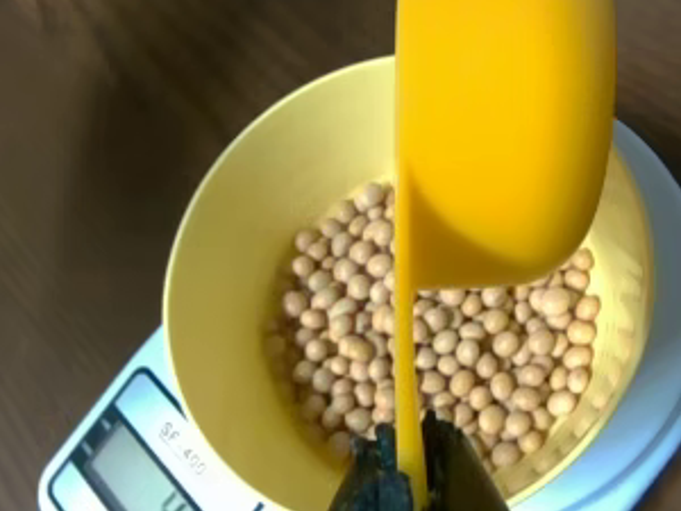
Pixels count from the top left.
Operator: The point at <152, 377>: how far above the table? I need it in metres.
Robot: 0.02 metres
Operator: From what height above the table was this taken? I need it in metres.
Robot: 0.24 metres
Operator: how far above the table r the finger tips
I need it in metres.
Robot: 0.14 metres
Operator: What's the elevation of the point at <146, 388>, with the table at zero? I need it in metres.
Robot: 0.02 metres
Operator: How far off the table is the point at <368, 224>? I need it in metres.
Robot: 0.05 metres
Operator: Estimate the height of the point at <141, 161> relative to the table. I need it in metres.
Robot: 0.00 metres
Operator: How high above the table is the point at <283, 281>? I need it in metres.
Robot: 0.05 metres
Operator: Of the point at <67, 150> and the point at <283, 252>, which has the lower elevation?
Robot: the point at <67, 150>
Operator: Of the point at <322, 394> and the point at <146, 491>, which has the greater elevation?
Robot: the point at <322, 394>
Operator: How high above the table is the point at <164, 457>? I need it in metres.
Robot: 0.02 metres
